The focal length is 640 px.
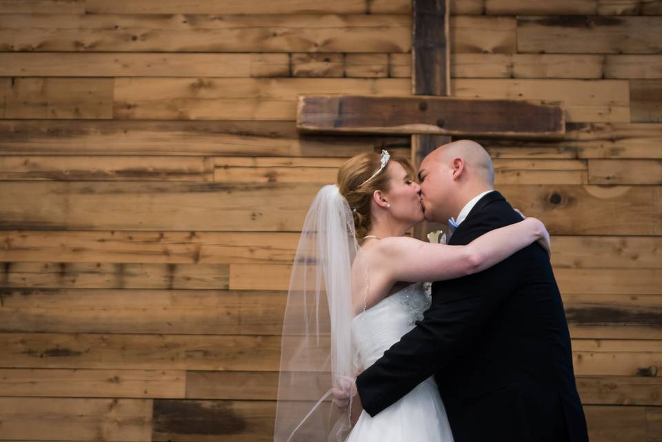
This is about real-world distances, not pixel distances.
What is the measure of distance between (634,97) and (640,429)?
1636 millimetres

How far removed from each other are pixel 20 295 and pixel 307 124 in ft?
5.44

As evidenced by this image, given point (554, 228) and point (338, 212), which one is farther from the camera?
point (554, 228)

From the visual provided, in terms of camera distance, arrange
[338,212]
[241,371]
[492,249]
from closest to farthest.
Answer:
1. [492,249]
2. [338,212]
3. [241,371]

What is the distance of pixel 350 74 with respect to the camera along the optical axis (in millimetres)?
3225

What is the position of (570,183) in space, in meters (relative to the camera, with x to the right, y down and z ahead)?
(1.19, -0.19, 3.17)

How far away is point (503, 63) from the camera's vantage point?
3238 millimetres

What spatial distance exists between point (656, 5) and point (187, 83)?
2443mm

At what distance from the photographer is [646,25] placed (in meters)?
3.27

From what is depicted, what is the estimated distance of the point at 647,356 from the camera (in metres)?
3.06

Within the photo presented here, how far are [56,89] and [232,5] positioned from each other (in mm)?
1004

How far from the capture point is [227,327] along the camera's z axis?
3102 mm

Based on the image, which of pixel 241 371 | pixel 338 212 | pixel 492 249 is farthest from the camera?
pixel 241 371

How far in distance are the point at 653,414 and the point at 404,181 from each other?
1.72 meters

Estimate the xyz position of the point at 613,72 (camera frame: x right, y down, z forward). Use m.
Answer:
(1.44, -0.76, 3.24)

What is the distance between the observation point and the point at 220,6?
329 centimetres

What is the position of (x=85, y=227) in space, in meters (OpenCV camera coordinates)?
(-1.23, 0.03, 3.20)

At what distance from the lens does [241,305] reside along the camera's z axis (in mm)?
3113

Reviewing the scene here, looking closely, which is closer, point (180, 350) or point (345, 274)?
point (345, 274)

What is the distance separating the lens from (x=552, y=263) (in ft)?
10.2

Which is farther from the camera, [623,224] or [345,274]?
[623,224]

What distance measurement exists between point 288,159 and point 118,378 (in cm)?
135

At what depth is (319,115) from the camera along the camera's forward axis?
3104mm
